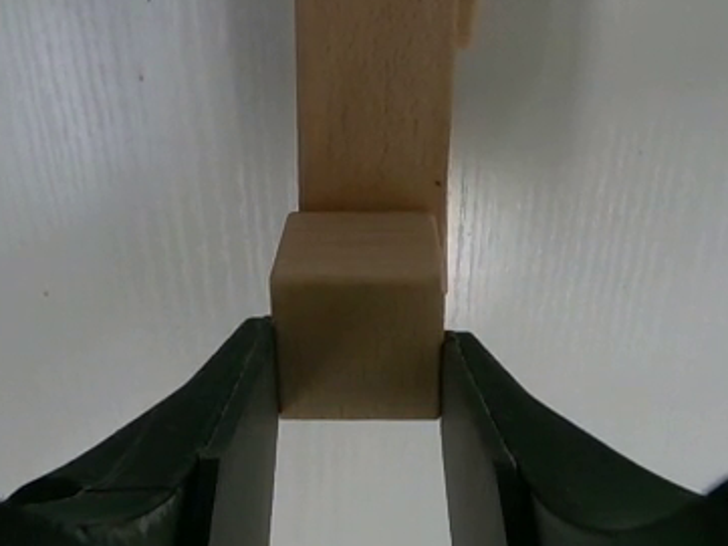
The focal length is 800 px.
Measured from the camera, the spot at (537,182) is 0.200 m away.
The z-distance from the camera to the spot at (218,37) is 0.190 m.
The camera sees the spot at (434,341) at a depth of 0.138 m.
